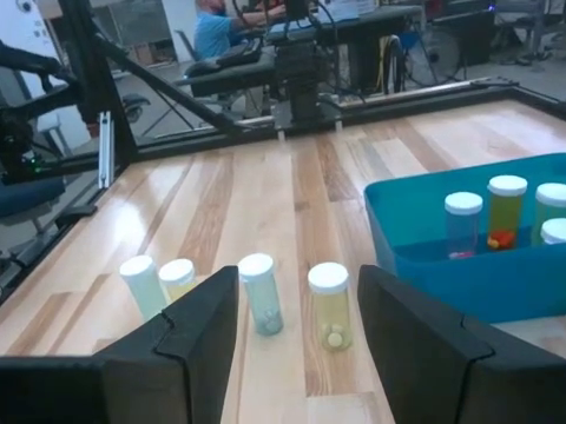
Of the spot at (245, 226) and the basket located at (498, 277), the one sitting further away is the spot at (245, 226).
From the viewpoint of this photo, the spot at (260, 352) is 11.0 inches away.
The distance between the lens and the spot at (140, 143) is 31.0 inches.
